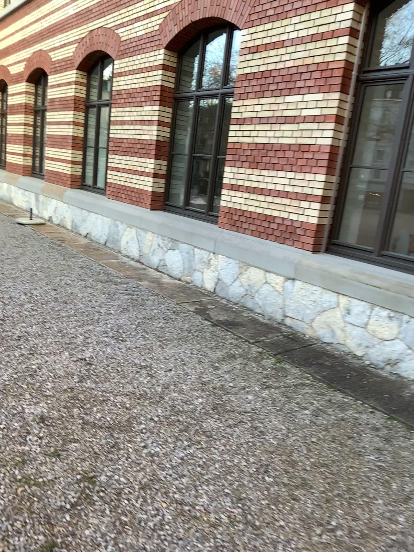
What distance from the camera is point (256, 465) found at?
252cm

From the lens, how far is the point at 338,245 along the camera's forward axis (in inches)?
189

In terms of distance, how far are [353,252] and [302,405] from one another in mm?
1920

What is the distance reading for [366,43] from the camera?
436 cm

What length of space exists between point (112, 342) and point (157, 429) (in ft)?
4.39

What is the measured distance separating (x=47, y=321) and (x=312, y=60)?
3.63 metres

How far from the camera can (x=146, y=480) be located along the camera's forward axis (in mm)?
2295

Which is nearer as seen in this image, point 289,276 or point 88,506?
point 88,506

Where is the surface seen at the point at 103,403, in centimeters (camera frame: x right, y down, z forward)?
(-67, 86, 297)

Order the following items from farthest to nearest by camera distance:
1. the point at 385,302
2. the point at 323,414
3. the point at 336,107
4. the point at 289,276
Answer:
the point at 289,276, the point at 336,107, the point at 385,302, the point at 323,414

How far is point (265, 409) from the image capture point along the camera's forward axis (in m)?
3.14

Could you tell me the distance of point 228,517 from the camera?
6.99 feet

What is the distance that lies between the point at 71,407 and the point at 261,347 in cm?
193

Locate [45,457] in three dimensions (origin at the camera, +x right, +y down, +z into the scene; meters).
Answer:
(-0.84, 0.97, 2.38)

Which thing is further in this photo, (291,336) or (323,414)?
(291,336)

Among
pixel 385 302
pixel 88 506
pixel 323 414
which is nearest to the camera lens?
pixel 88 506

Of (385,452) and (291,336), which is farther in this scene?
(291,336)

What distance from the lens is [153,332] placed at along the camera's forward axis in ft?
14.1

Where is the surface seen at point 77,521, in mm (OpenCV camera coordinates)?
(-561, 1098, 1997)

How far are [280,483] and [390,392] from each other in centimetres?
153

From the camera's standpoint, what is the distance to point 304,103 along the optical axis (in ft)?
15.3

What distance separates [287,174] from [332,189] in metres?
0.54

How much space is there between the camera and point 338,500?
2328mm
